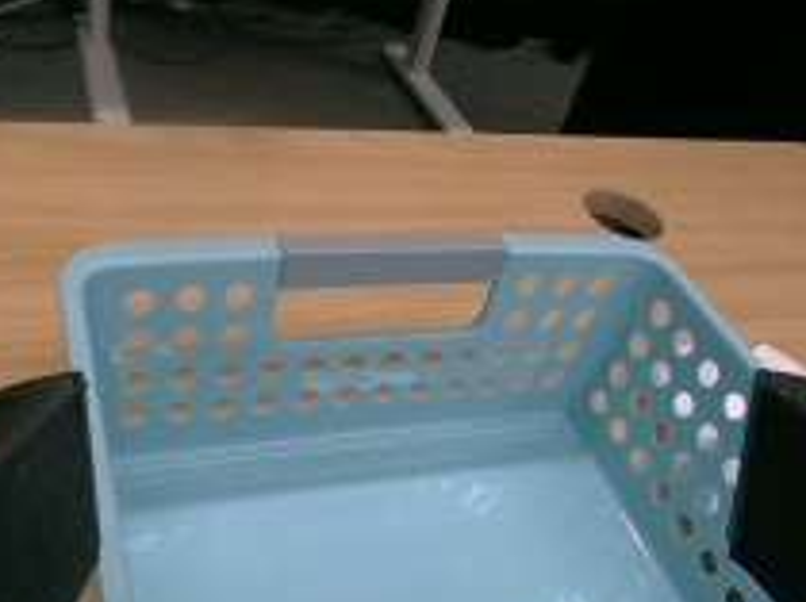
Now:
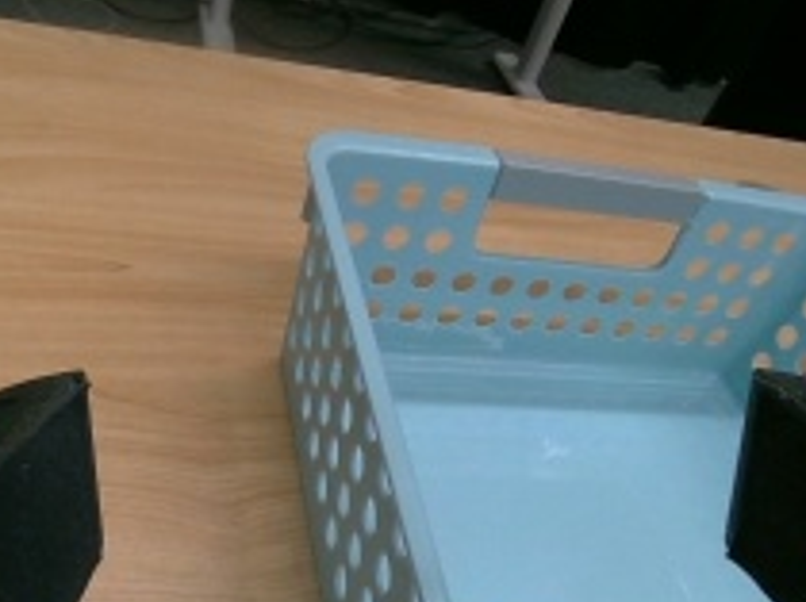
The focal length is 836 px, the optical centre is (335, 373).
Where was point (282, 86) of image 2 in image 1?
[101, 152]
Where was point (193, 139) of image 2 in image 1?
[1, 229]
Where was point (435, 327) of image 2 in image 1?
[252, 415]
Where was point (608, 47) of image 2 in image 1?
[493, 31]
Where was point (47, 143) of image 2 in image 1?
out of view
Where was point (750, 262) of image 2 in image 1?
[569, 307]
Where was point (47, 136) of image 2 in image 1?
out of view
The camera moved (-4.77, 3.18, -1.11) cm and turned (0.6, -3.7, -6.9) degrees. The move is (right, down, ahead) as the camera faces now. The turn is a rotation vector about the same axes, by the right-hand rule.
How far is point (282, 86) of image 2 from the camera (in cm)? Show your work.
Same point in image 1: (101, 152)
Lens distortion: small
With the camera's turn undone = (101, 152) rotated by (-0.6, 3.7, 6.9) degrees = (186, 142)
Disparity in x = 186 − 282 = -96 px
Pixels from centre = 186 − 335 = -149 px
Depth = (focal length × move right − pixels from centre × move ahead) ÷ disparity = (836 × (-4.77) − (-149) × (-1.11)) ÷ (-96) = (-3987.72 − 165.39) ÷ (-96) = -4153.11 ÷ (-96) = 43.3 cm
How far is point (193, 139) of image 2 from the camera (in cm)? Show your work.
Same point in image 1: (1, 229)
Lens distortion: small
With the camera's turn undone = (1, 229) rotated by (-0.6, 3.7, 6.9) degrees = (81, 206)
Disparity in x = 81 − 193 = -112 px
Pixels from centre = 81 − 335 = -254 px
Depth = (focal length × move right − pixels from centre × move ahead) ÷ disparity = (836 × (-4.77) − (-254) × (-1.11)) ÷ (-112) = (-3987.72 − 281.94) ÷ (-112) = -4269.66 ÷ (-112) = 38.1 cm
